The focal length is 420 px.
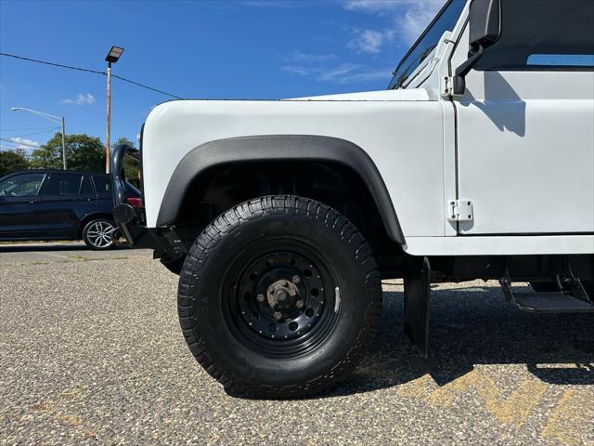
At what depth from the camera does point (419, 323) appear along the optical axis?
2.12m

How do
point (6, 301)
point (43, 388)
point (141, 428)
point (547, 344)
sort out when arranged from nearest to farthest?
point (141, 428)
point (43, 388)
point (547, 344)
point (6, 301)

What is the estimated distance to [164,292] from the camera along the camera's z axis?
15.4 ft

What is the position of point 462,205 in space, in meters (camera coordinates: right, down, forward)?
(0.80, -0.08, 2.04)

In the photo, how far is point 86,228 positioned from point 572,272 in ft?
29.2

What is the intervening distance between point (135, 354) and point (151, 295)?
1.87 m

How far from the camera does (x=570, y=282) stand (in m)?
2.22

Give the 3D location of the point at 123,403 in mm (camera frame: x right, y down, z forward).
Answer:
(-822, 858, 2000)

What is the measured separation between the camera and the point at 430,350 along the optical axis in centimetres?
271

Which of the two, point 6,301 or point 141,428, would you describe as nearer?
point 141,428

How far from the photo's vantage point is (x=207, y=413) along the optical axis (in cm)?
190

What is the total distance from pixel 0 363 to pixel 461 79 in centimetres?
306

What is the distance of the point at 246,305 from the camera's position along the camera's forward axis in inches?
82.0

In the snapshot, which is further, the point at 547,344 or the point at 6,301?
the point at 6,301

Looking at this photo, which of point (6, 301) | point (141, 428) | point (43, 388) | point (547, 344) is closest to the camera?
point (141, 428)

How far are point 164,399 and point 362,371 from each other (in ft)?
3.46

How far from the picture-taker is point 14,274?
579cm

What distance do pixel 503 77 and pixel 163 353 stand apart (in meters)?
2.51

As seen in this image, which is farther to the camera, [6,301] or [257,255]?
[6,301]

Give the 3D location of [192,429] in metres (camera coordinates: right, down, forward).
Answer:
(-0.44, 0.87, 1.77)

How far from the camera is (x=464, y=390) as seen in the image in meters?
2.12

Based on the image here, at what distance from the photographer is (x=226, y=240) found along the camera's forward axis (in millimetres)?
1958

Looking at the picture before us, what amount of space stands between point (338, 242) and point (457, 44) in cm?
118
